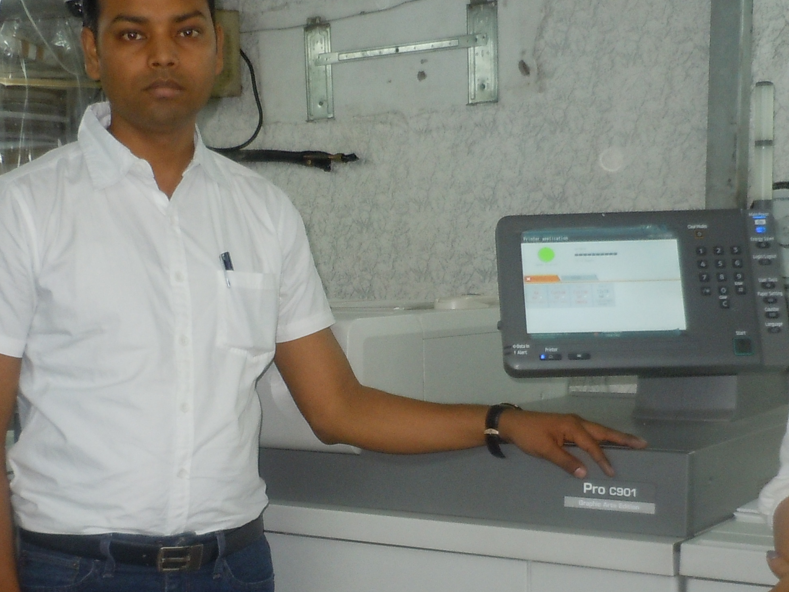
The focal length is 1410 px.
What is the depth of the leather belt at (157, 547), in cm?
174.0
